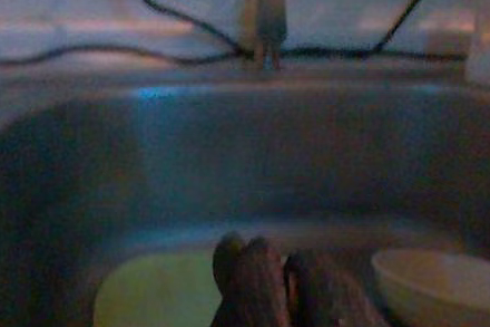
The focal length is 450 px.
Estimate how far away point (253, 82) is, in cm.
41.7
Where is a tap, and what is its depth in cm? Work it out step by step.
Position in the image: (271, 15)
Edge pixels: (256, 15), (285, 16)
Size in pixels = √((285 − 256)² + (16 − 15)²) = 29 px
Real size ≈ 2.7 cm
Depth = focal length × real size / size in pixels = 450 × 2.7 / 29 = 41.9 cm
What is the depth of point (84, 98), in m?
0.365
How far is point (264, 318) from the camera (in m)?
0.068
